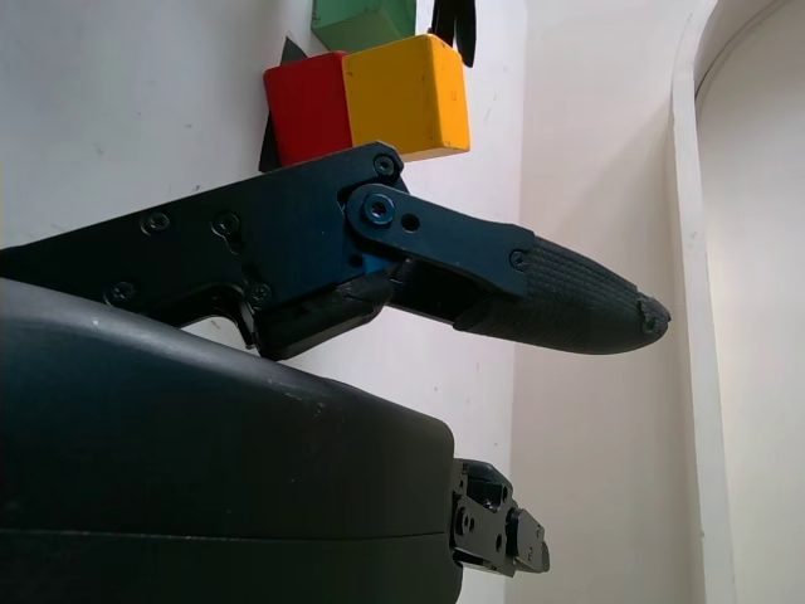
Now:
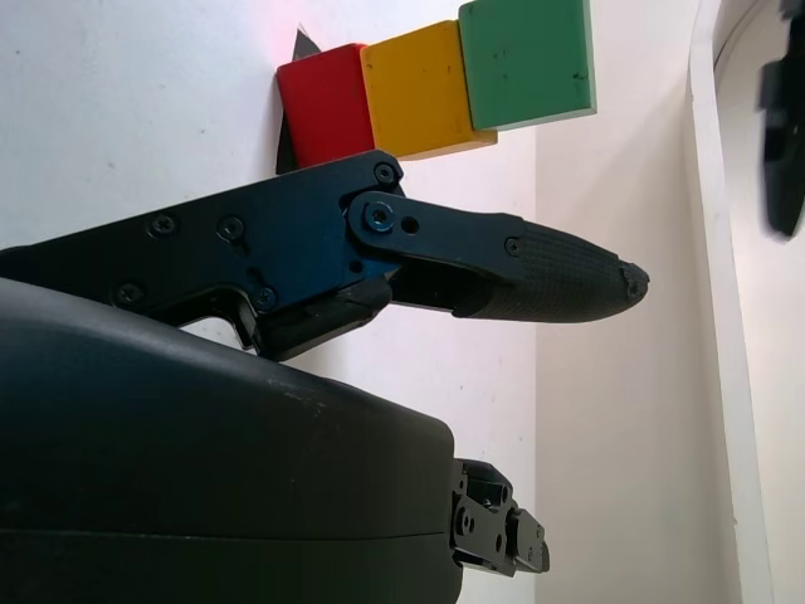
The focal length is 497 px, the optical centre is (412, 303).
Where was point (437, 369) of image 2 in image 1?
[412, 369]
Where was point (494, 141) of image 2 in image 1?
[467, 149]
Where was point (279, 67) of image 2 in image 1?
[266, 70]
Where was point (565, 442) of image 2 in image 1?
[540, 449]
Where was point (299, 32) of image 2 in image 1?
[288, 38]
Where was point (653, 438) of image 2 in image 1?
[625, 448]
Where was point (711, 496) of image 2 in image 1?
[678, 506]
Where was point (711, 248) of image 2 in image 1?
[685, 264]
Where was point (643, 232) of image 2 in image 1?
[623, 247]
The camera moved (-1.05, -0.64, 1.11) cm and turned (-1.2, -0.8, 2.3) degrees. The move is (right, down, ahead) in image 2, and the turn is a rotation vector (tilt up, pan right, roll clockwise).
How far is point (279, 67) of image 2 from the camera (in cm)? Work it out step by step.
In image 1: (266, 70)
Lens distortion: small
Without the rotation = (266, 70) rotated by (1.2, 0.8, -2.3) degrees = (263, 64)
Parallax in x = 263 - 279 = -16 px
Pixels from centre = 263 - 412 = -149 px
Depth = (focal length * move right - pixels from centre * move ahead) / parallax = (497 * (-1.05) - (-149) * 1.11) / (-16) = (-521.85 - (-165.39)) / (-16) = -356.46 / (-16) = 22.3 cm
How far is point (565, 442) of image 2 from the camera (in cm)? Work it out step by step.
In image 1: (540, 449)
Lens distortion: small
Without the rotation = (540, 449) rotated by (1.2, 0.8, -2.3) degrees = (552, 433)
Parallax in x = 552 - 565 = -13 px
Pixels from centre = 552 - 412 = 140 px
Depth = (focal length * move right - pixels from centre * move ahead) / parallax = (497 * (-1.05) - 140 * 1.11) / (-13) = (-521.85 - 155.4) / (-13) = -677.25 / (-13) = 52.1 cm
